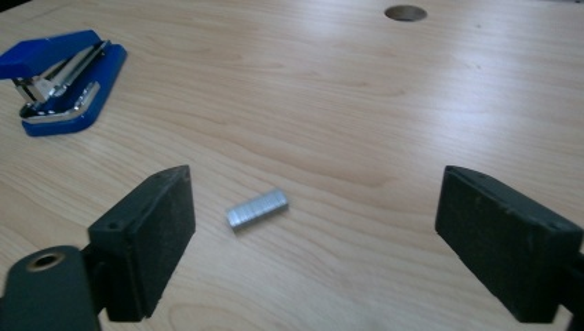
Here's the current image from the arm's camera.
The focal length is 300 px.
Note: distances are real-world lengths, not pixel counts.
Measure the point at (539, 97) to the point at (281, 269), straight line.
Somewhere around 24.8 cm.
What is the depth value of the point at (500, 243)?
Maybe 7.0 cm.
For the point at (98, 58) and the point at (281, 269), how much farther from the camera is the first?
Close to 14.3 cm.
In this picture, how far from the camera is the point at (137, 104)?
The camera is 27.1 cm from the point at (137, 104).
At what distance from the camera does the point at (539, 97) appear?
Around 24.1 cm.
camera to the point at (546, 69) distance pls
I'd estimate 26.5 cm.
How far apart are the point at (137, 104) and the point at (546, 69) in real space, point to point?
Roughly 36.8 cm.
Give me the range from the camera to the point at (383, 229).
Maybe 17.2 cm.
